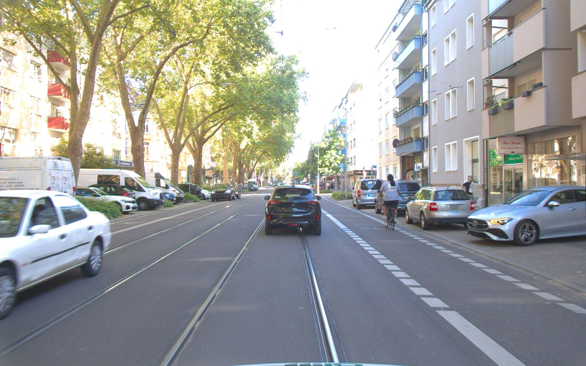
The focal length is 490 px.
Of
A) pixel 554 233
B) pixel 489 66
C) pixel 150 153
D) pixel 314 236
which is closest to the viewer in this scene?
pixel 554 233

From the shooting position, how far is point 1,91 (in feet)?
118

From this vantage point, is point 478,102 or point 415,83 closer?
point 478,102

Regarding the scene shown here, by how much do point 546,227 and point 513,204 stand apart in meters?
1.00

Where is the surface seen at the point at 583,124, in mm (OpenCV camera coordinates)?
(10775, -1998, 18615)

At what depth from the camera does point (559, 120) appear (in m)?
18.6

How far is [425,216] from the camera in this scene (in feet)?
56.9

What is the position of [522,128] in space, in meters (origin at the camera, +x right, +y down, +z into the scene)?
(9.22, -2.00, 20.26)

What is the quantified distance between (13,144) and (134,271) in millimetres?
35132

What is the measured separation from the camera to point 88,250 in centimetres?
786

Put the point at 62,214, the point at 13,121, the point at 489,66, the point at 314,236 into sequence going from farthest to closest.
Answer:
the point at 13,121 > the point at 489,66 > the point at 314,236 > the point at 62,214

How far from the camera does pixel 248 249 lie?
11.6m

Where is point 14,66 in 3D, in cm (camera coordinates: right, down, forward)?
(-2194, -838, 3813)

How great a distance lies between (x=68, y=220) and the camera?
7392 millimetres

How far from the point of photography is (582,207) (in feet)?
42.2

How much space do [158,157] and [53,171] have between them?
64632 mm

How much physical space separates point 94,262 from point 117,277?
1.62ft

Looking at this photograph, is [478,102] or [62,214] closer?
[62,214]

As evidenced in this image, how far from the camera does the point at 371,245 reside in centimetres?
1267

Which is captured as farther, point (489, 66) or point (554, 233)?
point (489, 66)

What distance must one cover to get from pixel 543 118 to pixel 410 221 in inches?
245

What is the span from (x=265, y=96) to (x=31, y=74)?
19.6m

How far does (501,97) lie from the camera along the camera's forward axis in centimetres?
2583
